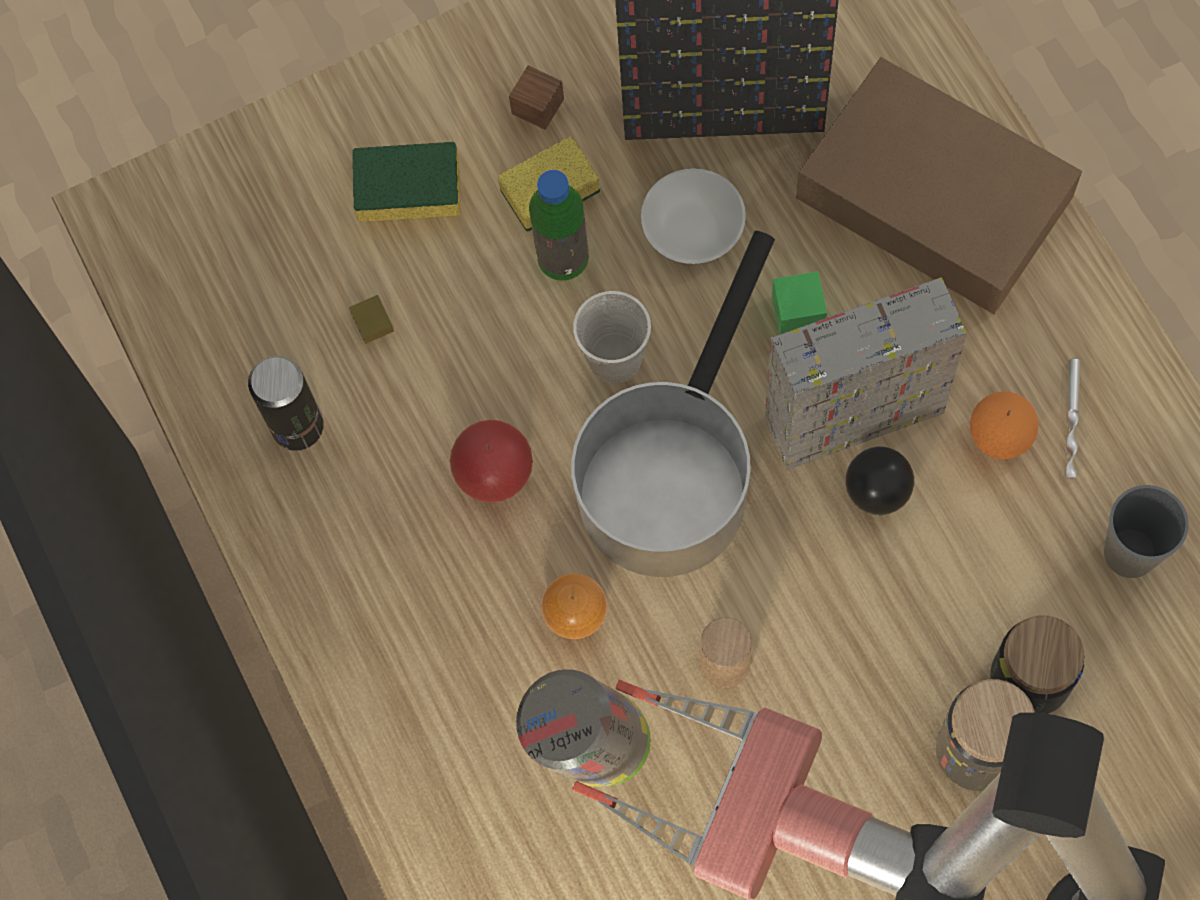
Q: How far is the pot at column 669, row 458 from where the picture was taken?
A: 2.29 m
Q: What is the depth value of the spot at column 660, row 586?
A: 2.25 m
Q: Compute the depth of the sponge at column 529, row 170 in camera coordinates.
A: 2.37 m
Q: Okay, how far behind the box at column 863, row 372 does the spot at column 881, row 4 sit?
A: 0.36 m
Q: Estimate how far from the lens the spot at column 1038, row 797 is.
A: 1.60 m
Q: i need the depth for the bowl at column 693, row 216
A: 2.38 m
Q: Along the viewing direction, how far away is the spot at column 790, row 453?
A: 2.24 m
